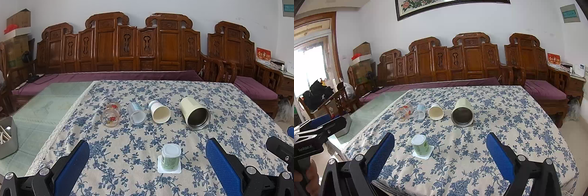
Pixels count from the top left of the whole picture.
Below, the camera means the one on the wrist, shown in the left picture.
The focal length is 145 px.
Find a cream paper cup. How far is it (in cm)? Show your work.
Location: (159, 113)
Edges: (148, 106), (168, 119)
Size in pixels = √((168 − 148)² + (119 − 106)²) = 24 px
Actual size ≈ 9.2 cm
Distance from the camera = focal length × actual size / size in pixels = 145 × 9.2 / 24 = 55.6 cm
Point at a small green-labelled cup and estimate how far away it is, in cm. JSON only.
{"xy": [170, 159], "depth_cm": 32.0}
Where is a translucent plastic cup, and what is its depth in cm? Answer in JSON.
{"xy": [136, 114], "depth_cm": 52.4}
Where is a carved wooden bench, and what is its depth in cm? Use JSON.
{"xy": [124, 43], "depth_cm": 149.5}
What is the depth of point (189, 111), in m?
0.478
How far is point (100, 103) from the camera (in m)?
0.664
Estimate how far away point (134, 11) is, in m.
1.408
